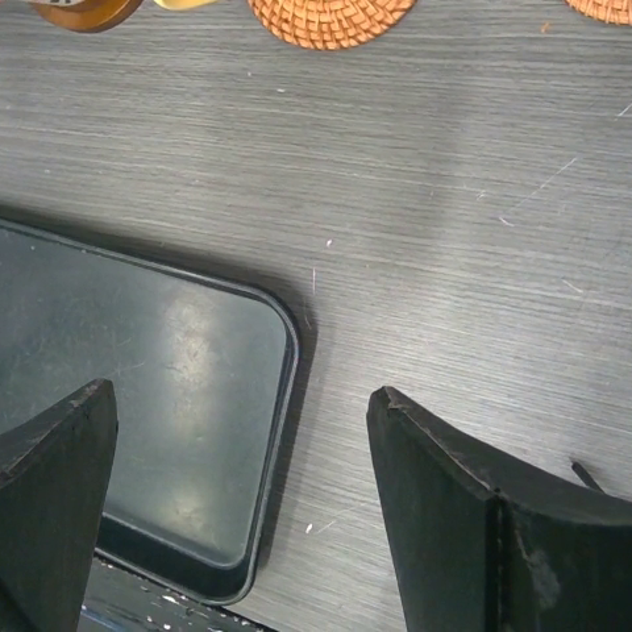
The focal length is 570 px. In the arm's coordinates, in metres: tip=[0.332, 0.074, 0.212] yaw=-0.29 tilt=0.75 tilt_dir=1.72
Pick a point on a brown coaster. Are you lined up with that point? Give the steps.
Brown coaster: pixel (331, 25)
Spot straight below the gripper: (375, 286)
Error right in the picture ≈ -0.026 m
Error up in the picture ≈ 0.140 m
Picture right, in the arm's axes = (cos(yaw), sin(yaw)) = (cos(-0.29), sin(-0.29)) = (0.958, -0.286)
Picture up, in the arm's axes = (-sin(yaw), cos(yaw)) = (0.286, 0.958)
Move = error right * picture right + error up * picture up = -0.026 * (0.958, -0.286) + 0.140 * (0.286, 0.958) = (0.015, 0.142) m
New position = tip + move = (0.332, 0.074) + (0.015, 0.142) = (0.347, 0.216) m
Length of the move = sqrt(0.015^2 + 0.142^2) = 0.143 m
Lined up (within 0.02 m)? 0.143 >= 0.02, so no
